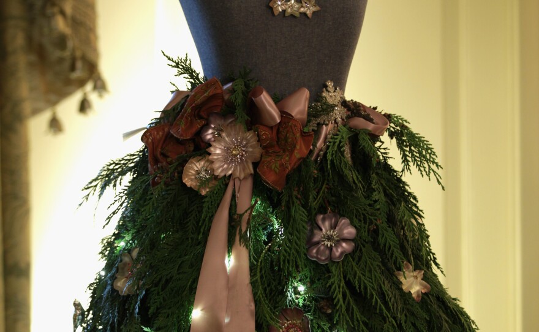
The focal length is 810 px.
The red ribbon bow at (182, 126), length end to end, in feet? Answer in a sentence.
The maximum extent of the red ribbon bow at (182, 126) is roughly 0.6 ft.

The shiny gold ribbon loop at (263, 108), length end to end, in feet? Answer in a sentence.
The maximum extent of the shiny gold ribbon loop at (263, 108) is roughly 0.2 ft.

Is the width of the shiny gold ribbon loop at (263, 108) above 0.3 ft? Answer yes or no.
no

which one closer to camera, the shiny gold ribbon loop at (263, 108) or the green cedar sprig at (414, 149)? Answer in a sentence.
Comparing the shiny gold ribbon loop at (263, 108) with the green cedar sprig at (414, 149), the nearer to the camera is the shiny gold ribbon loop.

